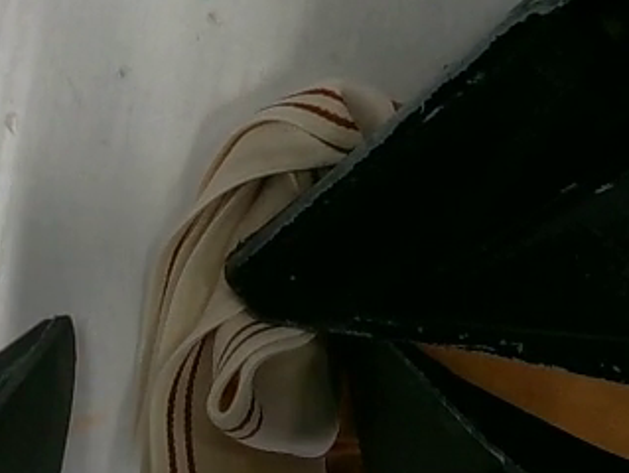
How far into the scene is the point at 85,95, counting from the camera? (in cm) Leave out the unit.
14.5
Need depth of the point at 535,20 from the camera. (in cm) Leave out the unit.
10.3
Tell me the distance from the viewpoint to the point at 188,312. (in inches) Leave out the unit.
5.6
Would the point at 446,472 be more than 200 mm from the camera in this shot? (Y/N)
N
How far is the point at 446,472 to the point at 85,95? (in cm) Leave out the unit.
9.6
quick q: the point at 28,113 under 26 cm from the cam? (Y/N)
Y
